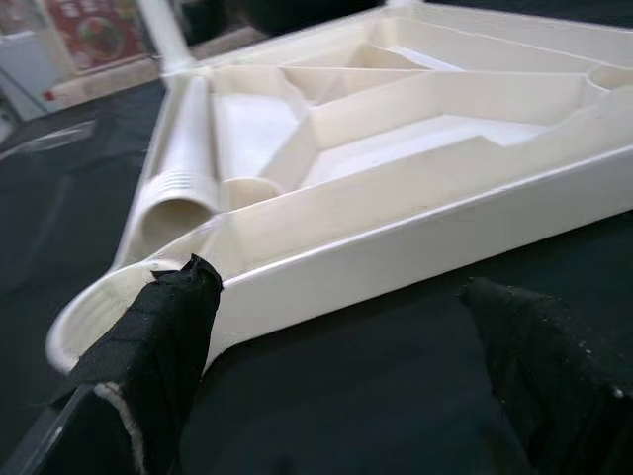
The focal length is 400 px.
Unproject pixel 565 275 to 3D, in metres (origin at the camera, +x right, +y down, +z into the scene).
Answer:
(0.090, 0.014, 0.147)

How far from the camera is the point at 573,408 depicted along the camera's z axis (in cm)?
6.4

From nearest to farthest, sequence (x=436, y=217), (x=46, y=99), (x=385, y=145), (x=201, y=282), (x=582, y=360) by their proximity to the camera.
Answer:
(x=582, y=360), (x=201, y=282), (x=436, y=217), (x=385, y=145), (x=46, y=99)

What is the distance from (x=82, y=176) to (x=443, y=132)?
30.0 centimetres

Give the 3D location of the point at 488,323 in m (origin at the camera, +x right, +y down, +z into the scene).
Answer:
(0.038, 0.019, 0.090)

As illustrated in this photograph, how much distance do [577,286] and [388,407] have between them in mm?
81

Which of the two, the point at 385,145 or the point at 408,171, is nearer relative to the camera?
the point at 408,171

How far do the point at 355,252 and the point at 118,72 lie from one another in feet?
3.179

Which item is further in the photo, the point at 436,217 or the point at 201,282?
the point at 436,217

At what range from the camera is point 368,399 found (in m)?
0.128

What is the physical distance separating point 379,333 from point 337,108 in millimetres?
158

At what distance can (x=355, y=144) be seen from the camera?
0.831ft

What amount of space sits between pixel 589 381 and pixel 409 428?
0.220ft

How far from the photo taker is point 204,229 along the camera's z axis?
0.155 metres

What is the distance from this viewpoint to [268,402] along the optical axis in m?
0.135

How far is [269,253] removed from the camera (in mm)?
166

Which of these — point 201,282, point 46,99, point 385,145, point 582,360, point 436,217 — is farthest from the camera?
point 46,99

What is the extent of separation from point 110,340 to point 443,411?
0.307ft

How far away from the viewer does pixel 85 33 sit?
0.868 meters

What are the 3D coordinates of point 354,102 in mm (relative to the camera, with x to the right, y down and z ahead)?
(23, -86, 254)

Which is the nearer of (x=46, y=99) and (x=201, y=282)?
(x=201, y=282)

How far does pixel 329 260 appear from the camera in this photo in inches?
5.48

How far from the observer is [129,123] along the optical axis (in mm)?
455
